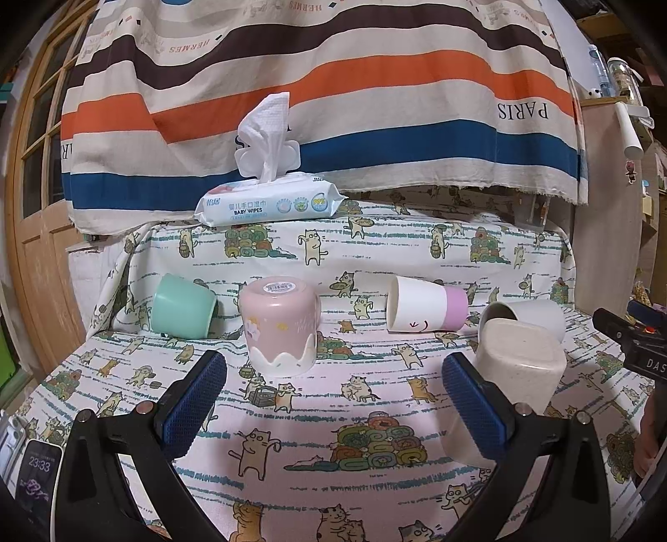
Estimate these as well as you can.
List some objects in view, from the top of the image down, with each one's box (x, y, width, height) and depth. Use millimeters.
- baby wipes pack: [195, 172, 150, 55]; 342 mm
- green cup: [150, 274, 66, 66]; 313 mm
- pink cup: [239, 276, 82, 101]; 242 mm
- white cup: [386, 276, 82, 56]; 318 mm
- white cup: [478, 299, 87, 44]; 230 mm
- white cup: [441, 318, 126, 150]; 114 mm

